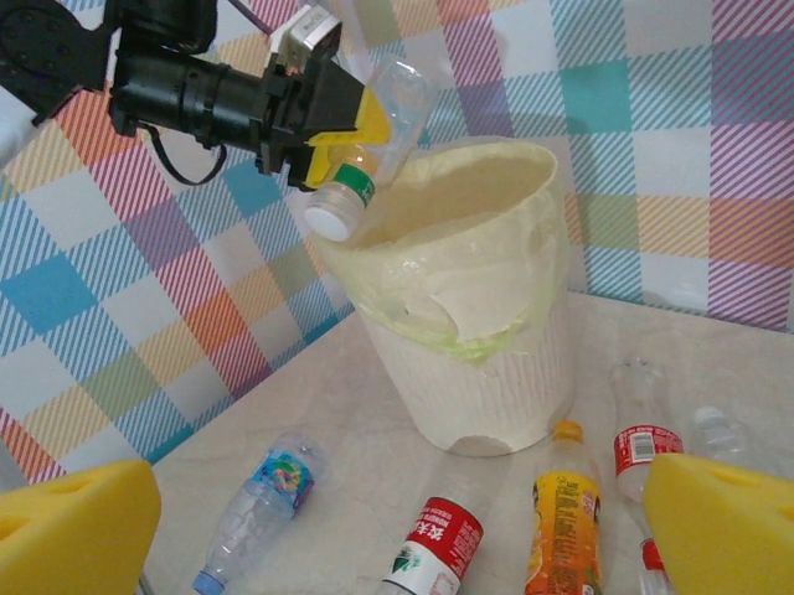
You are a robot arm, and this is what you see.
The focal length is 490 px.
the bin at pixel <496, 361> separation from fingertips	16 inches
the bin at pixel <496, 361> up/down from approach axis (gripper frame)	down 8 inches
